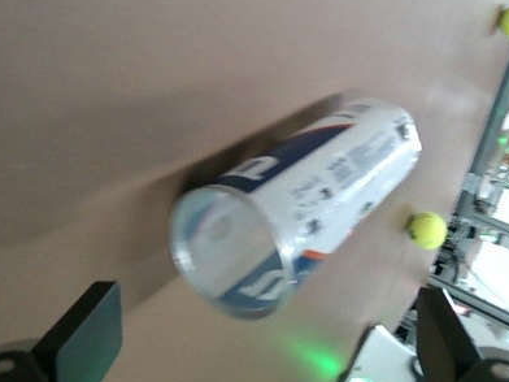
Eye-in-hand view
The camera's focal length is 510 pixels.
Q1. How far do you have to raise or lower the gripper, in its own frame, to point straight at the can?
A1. Up by 1.3 cm.

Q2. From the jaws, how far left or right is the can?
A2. Right by 0.8 cm.

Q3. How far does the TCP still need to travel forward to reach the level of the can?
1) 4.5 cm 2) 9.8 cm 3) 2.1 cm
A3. 2) 9.8 cm

